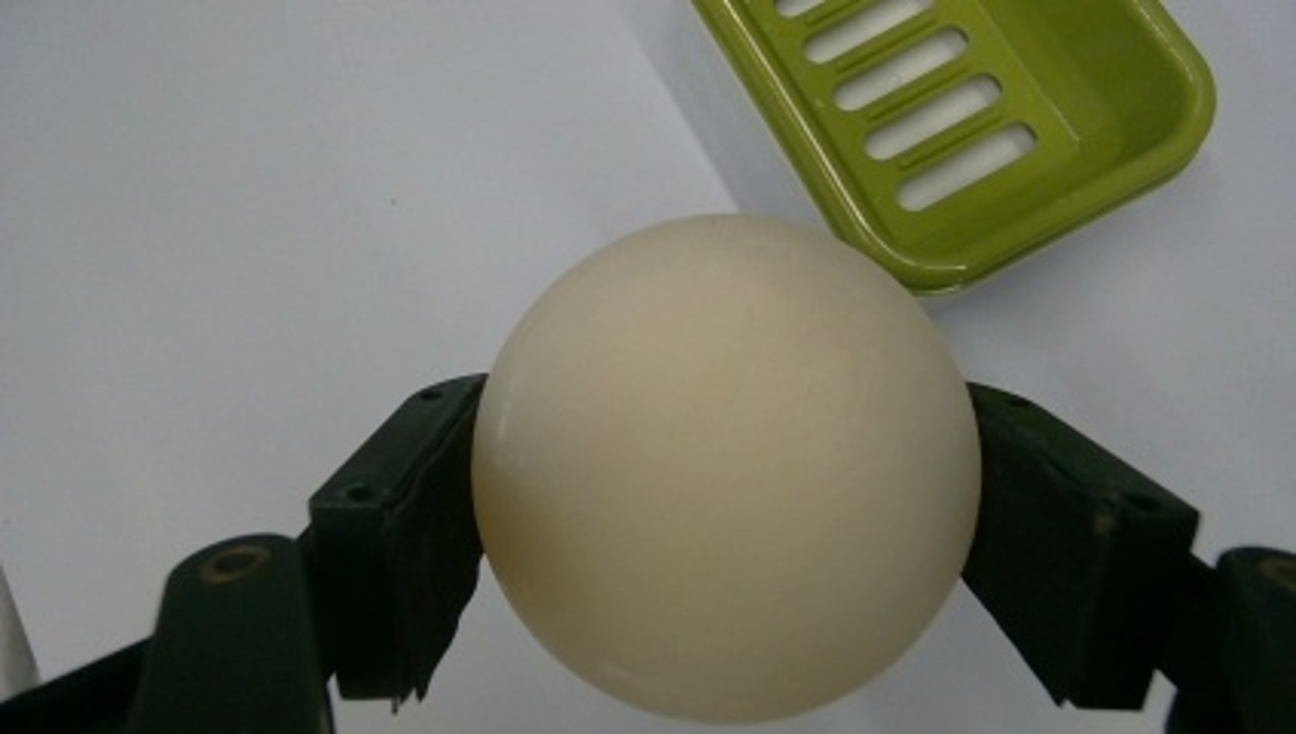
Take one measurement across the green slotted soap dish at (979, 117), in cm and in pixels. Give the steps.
Actual size ≈ 9.3 cm
Opposite edges: (784, 146), (1196, 146)
Size in the image = 1196 - 784 = 412 px
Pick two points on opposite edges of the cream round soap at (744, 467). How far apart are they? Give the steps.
Actual size ≈ 6.1 cm
Opposite edges: (475, 467), (976, 467)
Size in the image = 976 - 475 = 501 px
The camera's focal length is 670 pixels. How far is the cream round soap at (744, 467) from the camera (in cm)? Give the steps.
Depth = focal length * actual size / size in the image = 670 * 6.1 / 501 = 8.2 cm
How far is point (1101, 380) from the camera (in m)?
0.179
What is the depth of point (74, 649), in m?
0.200
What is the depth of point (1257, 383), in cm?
17.4
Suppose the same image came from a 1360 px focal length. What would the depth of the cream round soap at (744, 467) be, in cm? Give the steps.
Depth = focal length * actual size / size in the image = 1360 * 6.1 / 501 = 16.6 cm
